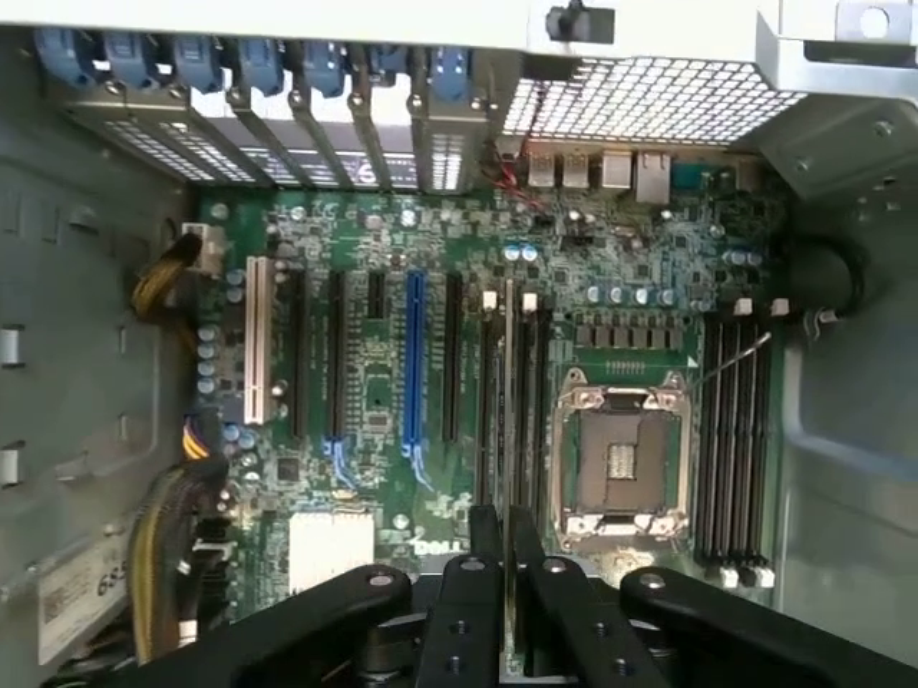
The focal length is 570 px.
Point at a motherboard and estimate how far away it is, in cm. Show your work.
Pixel: (416, 359)
Opposite edges: (199, 404), (706, 382)
Span in the image = √((706 − 199)² + (404 − 382)²) = 507 px
Real span ≈ 27.8 cm
Distance from the camera = focal length × real span / span in the image = 570 × 27.8 / 507 = 31.3 cm
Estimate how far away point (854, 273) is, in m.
0.263
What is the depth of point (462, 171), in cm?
25.7
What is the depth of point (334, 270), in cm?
30.4
